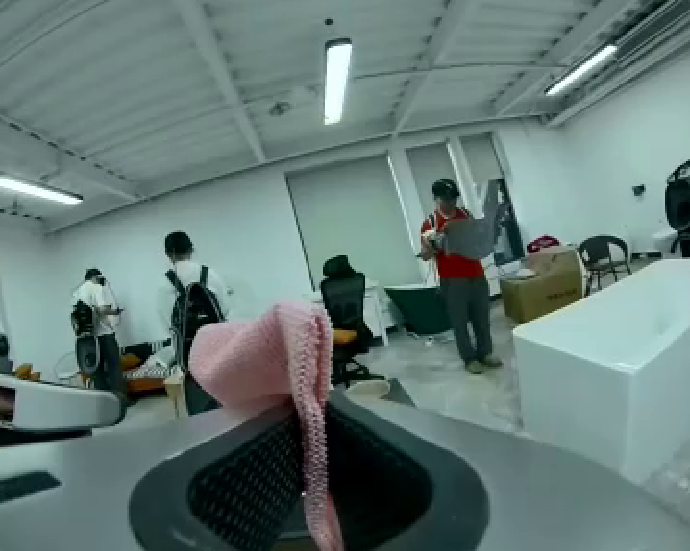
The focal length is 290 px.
[request] camera to the spot at column 560, row 327 distance pls
Use m. Round it. Just the number.
[reply] 1.3
[request] Quick one: depth of the spot at column 318, row 39? Use m. Round it. Just the number.
[reply] 1.9
[request] quick q: the spot at column 552, row 217 farther from cam than the spot at column 514, row 64? Answer yes or no.
[reply] Yes.
[request] Given the spot at column 492, row 108 and the spot at column 77, row 160, return the one farther from the camera.
[reply] spot at column 492, row 108
[request] Distance of the spot at column 62, row 237 from the lens? Use m. Round it. Just the number.
[reply] 3.2
[request] How far off is the spot at column 514, row 64 from the spot at column 318, row 39? Use m. Round it. Just the number.
[reply] 2.2
